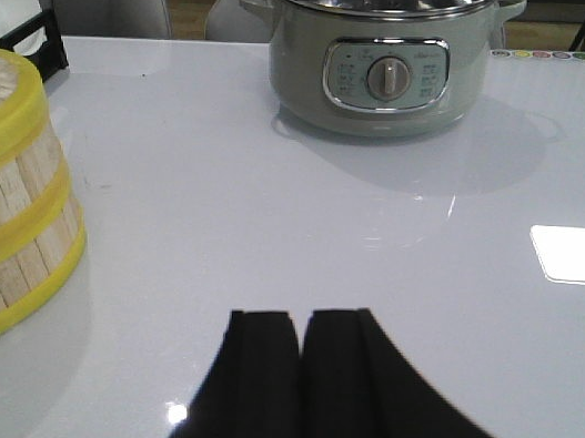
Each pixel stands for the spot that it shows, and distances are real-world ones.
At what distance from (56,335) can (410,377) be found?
1.152ft

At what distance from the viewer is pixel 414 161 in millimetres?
558

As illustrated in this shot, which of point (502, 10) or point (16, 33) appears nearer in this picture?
point (502, 10)

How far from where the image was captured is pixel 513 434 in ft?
1.056

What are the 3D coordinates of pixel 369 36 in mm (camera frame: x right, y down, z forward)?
(70, -168, 499)

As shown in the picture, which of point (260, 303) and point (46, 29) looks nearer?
point (260, 303)

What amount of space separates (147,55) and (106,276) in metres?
0.454

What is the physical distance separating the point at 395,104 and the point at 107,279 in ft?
1.008

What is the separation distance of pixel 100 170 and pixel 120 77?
22.9cm

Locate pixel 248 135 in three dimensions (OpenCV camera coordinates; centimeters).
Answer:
(-4.9, -9.2, 60.1)

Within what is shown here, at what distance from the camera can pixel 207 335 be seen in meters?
0.380

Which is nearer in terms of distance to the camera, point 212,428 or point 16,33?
point 212,428

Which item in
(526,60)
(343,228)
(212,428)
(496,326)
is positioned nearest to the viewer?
(212,428)

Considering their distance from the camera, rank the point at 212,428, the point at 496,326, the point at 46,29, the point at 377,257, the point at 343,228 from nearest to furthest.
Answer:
the point at 212,428 → the point at 496,326 → the point at 377,257 → the point at 343,228 → the point at 46,29

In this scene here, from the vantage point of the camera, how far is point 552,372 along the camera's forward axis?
1.166ft

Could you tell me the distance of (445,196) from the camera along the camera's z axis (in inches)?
19.99

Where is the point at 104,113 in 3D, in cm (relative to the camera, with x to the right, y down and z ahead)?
(-22.0, -12.4, 64.4)

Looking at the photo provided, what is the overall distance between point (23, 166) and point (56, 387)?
142mm

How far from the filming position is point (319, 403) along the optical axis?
0.085m

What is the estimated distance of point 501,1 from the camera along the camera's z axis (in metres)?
0.591

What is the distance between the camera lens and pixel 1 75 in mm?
380

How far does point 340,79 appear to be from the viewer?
52.4 centimetres

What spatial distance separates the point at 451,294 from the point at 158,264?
227 mm
